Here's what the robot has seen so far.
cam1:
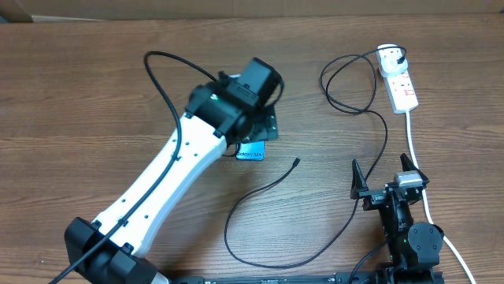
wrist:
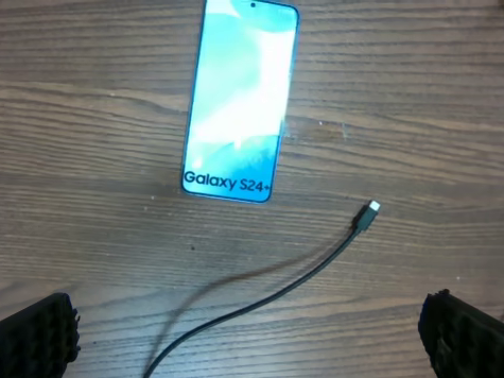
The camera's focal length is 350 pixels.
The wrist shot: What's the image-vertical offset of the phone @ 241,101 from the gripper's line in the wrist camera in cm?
up: 1.6 centimeters
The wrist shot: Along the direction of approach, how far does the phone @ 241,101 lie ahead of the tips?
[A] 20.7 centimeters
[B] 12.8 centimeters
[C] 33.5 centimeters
[A] 20.7 centimeters
